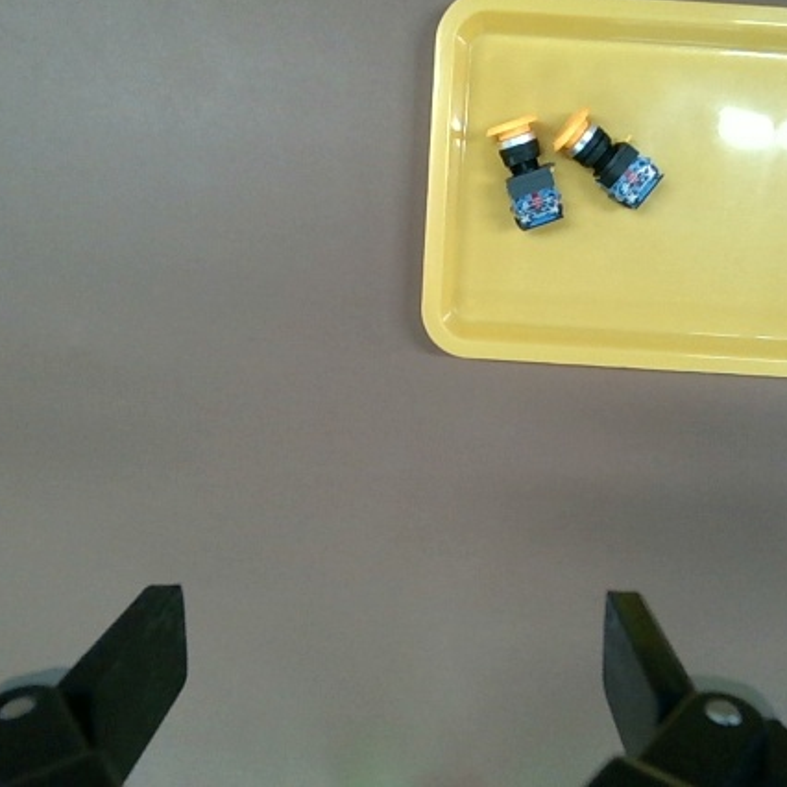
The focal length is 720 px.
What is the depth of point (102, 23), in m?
0.53
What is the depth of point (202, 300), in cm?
57.0
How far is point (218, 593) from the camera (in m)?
0.62
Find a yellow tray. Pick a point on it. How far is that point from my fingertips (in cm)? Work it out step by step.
Where the fingertips would meet: pixel (400, 606), depth ≈ 16.4 cm
Yellow tray: pixel (762, 108), depth ≈ 53.6 cm
Ahead = object depth − fingertip depth = 53.6 − 16.4 = 37.2 cm
Right of the fingertips ≈ 24.8 cm
Down from the fingertips ≈ -24.0 cm
Distance = √(ahead² + right² + down²) = √(37.2² + 24.8² + (-24.0)²) = 50.7 cm
